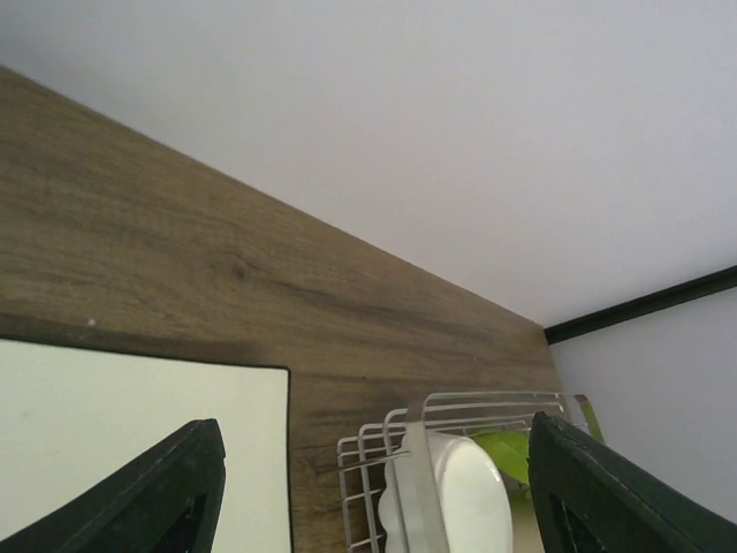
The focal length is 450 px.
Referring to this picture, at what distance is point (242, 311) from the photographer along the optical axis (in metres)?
0.347

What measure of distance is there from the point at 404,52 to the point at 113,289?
0.246 meters

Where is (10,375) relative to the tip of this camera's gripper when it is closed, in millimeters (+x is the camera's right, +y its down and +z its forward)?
(-166, 8, 108)

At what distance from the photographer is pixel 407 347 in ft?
1.657

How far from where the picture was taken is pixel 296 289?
0.405 m

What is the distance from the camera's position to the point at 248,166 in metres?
0.389

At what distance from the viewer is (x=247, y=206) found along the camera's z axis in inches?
15.62

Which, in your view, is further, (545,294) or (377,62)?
(545,294)

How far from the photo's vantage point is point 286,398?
1.040ft

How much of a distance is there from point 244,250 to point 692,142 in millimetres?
445

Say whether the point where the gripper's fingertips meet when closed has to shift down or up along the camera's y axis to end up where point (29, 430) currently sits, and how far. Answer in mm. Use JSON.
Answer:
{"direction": "down", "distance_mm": 32}

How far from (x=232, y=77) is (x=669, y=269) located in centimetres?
74.6

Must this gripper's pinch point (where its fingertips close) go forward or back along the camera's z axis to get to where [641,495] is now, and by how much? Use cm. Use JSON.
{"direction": "back", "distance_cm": 3.5}

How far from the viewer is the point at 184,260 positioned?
32.4cm

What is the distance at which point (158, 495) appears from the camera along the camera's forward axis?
6.8cm

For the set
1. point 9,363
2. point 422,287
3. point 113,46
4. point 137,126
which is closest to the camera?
point 9,363

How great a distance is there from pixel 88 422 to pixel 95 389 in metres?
0.017

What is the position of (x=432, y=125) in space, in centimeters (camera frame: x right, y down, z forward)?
(4.9, -12.9, 37.5)

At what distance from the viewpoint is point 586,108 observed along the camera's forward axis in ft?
1.251

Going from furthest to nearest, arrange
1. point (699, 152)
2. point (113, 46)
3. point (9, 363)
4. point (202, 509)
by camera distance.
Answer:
1. point (699, 152)
2. point (113, 46)
3. point (9, 363)
4. point (202, 509)

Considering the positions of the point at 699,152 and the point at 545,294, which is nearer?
the point at 699,152

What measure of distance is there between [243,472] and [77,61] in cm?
27.7

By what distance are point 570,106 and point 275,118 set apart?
0.244 m

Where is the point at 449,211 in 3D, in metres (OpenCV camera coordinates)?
(0.084, -0.076, 0.496)

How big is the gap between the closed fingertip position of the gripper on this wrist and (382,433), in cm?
32.2

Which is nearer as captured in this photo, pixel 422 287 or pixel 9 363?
pixel 9 363

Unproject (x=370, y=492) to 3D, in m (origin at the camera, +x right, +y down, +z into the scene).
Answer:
(-0.003, 0.169, 0.357)
